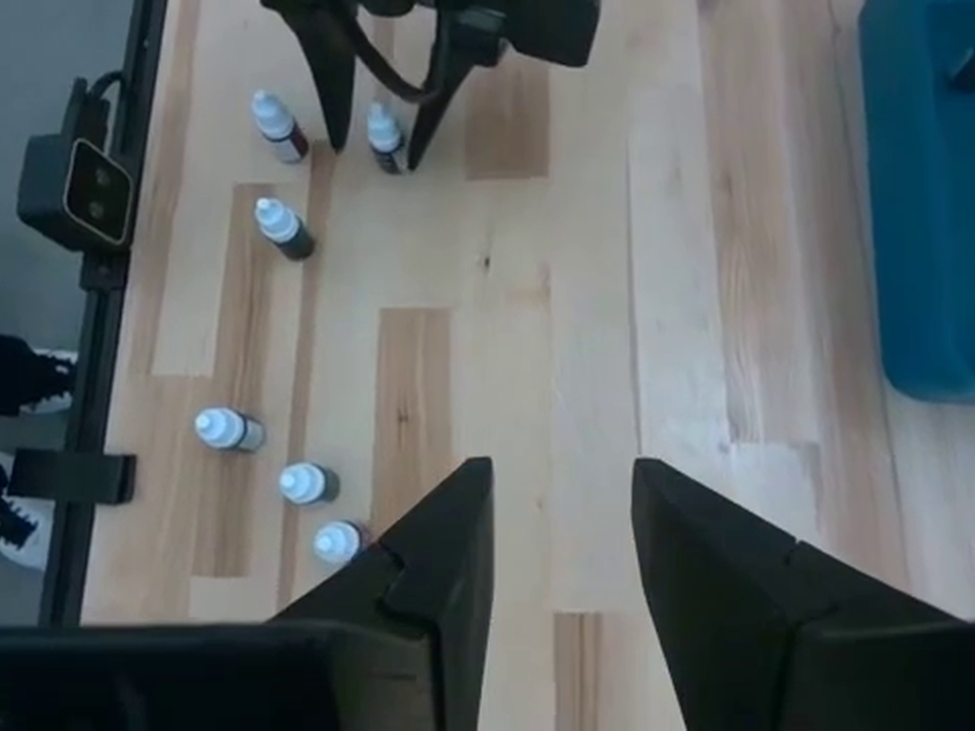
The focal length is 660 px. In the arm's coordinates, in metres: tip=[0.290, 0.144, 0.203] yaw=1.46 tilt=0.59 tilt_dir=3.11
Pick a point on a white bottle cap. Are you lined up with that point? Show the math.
White bottle cap: at (275, 118)
Where the gripper would land: (545, 512)
Offset right in the image ≈ -0.137 m
Offset up in the image ≈ 0.197 m
Image right, in the arm's axes = (cos(yaw), sin(yaw)) = (cos(1.46), sin(1.46)) = (0.111, 0.994)
Image up, in the arm's axes = (-sin(yaw), cos(yaw)) = (-0.994, 0.111)
Move = offset right * image right + offset up * image up = -0.137 * (0.111, 0.994) + 0.197 * (-0.994, 0.111) = (-0.211, -0.114) m
Goal = tip + move = (0.290, 0.144) + (-0.211, -0.114) = (0.079, 0.030) m
Length of the move = sqrt((-0.211)^2 + (-0.114)^2) = 0.240 m
Lined up (within 0.02 m)? 0.240 >= 0.02, so no
